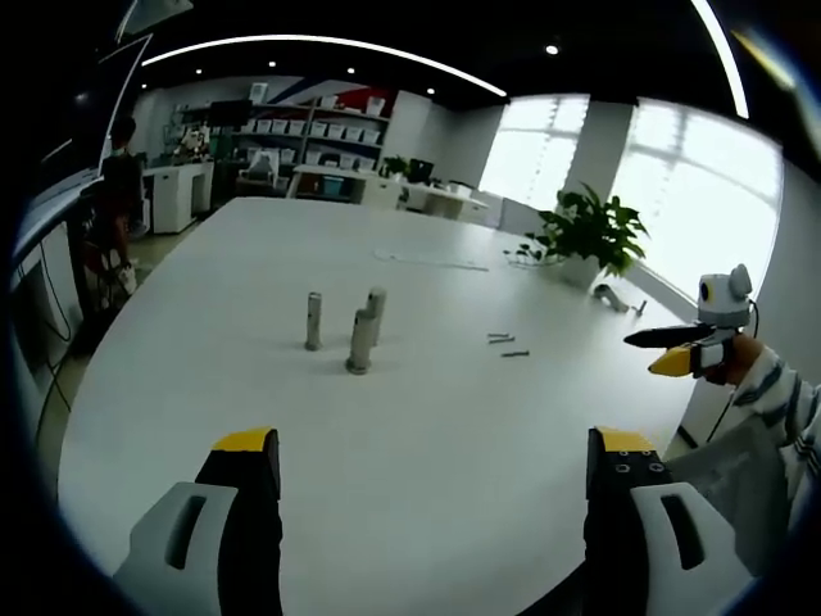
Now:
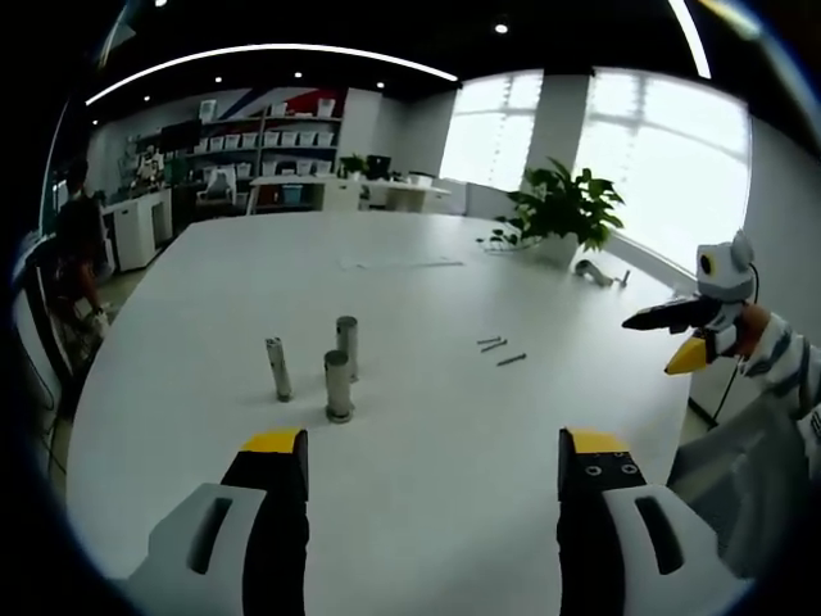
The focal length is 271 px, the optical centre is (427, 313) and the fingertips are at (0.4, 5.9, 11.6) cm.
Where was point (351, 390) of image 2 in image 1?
[370, 351]
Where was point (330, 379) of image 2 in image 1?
[357, 334]
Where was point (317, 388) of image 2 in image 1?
[341, 344]
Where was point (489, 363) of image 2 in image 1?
[494, 354]
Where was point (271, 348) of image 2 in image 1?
[312, 300]
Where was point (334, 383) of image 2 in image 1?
[359, 338]
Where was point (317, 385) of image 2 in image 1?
[341, 342]
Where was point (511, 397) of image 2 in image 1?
[510, 385]
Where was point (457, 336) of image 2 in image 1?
[471, 329]
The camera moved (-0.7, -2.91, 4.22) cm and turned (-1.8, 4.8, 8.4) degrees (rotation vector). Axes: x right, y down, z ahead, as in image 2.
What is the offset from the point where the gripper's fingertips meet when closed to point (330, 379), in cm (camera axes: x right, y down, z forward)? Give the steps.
Same point in image 1: (357, 334)
Lens distortion: too large to triangulate
Depth by eye: about 19.0 cm
Right of the camera: about -7.3 cm
Down from the camera: about 5.0 cm
From the fingertips = (right, down, depth) - fingertips = (-7.3, 5.0, 19.0) - (0.4, 5.9, 11.6) = (-7.7, -0.9, 7.4) cm
If I closed now, would that point be between the fingertips? no
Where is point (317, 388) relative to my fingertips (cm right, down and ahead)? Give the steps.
Same point in image 1: (341, 344)
Lens distortion: too large to triangulate
Depth by eye: about 23.9 cm
Right of the camera: about -10.6 cm
Down from the camera: about 7.2 cm
From the fingertips = (right, down, depth) - fingertips = (-10.6, 7.2, 23.9) - (0.4, 5.9, 11.6) = (-11.0, 1.3, 12.3) cm
If I closed now, would that point be between the fingertips? no
